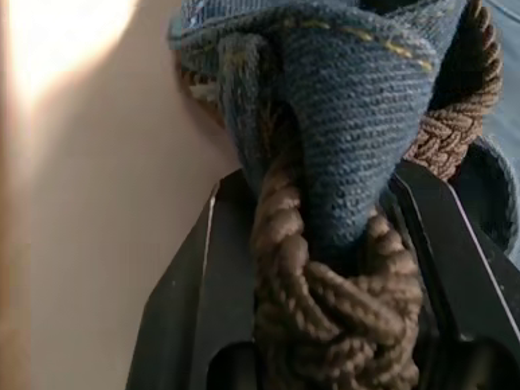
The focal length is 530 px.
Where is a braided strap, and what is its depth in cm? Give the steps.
Position in the image: (335, 336)
Endpoints: (257, 307), (421, 302)
Span in pixels = sqrt((421 - 257)**2 + (307 - 302)**2) = 164 px
Real span ~ 1.8 cm
Depth = focal length * real span / span in pixels = 530 * 1.8 / 164 = 5.8 cm
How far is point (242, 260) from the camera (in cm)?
6.3
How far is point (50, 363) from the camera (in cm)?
10.0
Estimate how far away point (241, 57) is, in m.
0.071
